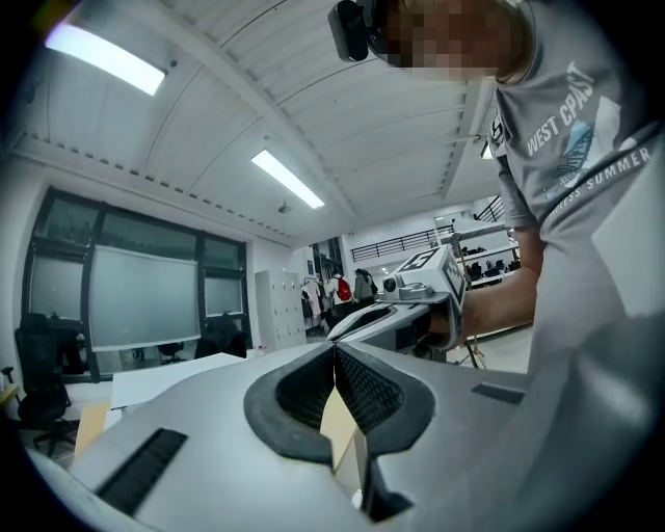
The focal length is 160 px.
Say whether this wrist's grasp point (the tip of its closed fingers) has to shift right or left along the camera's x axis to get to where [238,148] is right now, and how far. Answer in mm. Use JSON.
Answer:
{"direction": "left", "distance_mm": 1102}

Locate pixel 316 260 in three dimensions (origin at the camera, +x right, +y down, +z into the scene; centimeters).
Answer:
(-59.1, -18.5, 506.6)

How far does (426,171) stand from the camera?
2189mm

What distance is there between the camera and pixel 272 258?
3488mm

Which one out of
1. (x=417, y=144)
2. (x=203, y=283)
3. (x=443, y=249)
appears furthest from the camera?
(x=203, y=283)

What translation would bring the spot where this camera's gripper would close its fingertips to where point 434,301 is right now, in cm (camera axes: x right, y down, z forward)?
(9.7, -1.6, 3.5)

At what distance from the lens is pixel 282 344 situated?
256.9cm

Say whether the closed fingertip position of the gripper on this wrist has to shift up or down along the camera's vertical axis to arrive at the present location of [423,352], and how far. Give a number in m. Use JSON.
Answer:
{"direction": "down", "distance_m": 0.047}

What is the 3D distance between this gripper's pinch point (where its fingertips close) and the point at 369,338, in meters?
0.03

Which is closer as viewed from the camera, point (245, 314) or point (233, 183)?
point (233, 183)

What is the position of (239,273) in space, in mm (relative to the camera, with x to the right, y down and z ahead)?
(-1941, 160, 2919)

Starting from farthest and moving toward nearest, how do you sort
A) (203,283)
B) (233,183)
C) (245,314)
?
(245,314) > (203,283) > (233,183)

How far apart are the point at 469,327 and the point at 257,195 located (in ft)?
9.37

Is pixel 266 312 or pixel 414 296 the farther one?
pixel 266 312

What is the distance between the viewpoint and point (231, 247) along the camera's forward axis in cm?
296.3

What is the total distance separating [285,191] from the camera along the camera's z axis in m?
2.33

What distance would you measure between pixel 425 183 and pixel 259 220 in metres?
3.38

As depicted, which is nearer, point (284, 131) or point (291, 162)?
point (284, 131)

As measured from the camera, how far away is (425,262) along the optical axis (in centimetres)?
18.1

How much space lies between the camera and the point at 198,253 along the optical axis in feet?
7.33

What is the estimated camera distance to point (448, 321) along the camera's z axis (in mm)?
144

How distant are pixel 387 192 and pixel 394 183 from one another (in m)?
0.28

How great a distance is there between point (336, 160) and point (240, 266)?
8.967 feet

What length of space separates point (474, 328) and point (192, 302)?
124.43 inches

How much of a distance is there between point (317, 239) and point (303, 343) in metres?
2.46

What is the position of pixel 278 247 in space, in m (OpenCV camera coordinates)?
(-1.380, -0.452, 3.758)

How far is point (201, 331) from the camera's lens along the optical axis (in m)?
1.98
